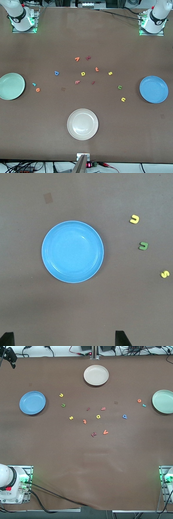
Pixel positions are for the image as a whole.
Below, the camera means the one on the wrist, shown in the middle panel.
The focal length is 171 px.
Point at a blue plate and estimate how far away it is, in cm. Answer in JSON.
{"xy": [72, 251], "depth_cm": 56.0}
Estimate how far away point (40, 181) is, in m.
0.525
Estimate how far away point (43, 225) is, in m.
0.552
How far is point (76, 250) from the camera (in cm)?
55.8
